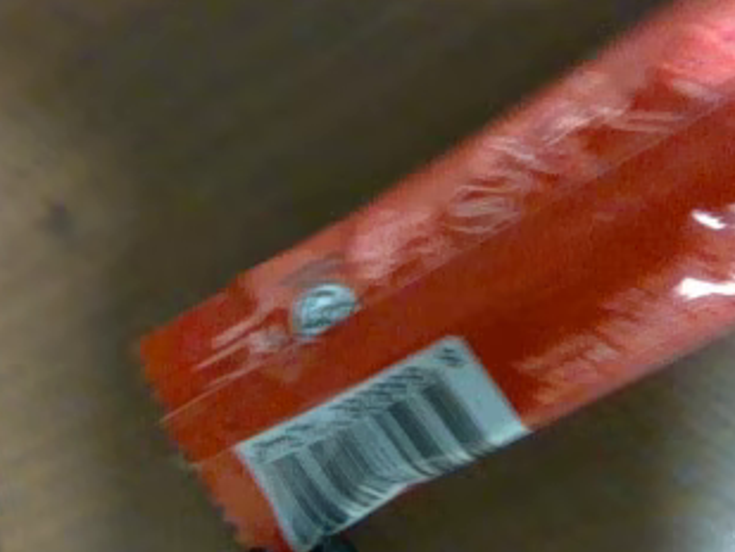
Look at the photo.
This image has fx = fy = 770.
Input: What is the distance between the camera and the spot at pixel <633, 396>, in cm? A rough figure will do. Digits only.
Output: 9
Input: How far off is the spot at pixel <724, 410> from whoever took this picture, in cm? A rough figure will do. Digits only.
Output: 9
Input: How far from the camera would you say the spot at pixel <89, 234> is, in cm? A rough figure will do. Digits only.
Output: 10
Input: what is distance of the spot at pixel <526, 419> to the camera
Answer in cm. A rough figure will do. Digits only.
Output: 8
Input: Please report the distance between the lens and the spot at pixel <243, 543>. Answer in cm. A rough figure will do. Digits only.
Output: 9
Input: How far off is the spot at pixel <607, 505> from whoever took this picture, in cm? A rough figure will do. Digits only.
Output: 9
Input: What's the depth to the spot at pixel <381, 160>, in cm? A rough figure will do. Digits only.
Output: 9
